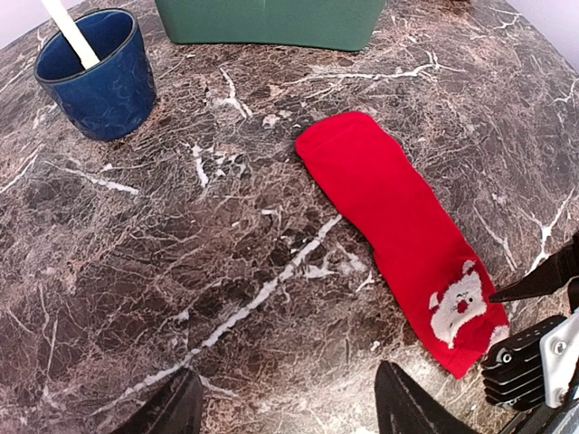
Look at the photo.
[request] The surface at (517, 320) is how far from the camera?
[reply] 20cm.
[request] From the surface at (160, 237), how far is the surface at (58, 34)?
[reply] 20cm.
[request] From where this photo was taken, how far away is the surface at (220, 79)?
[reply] 27cm.
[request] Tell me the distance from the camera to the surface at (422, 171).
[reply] 25cm.
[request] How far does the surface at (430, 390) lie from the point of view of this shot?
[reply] 18cm.
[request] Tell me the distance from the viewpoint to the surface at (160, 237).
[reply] 21cm.
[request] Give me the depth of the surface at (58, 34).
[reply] 18cm.
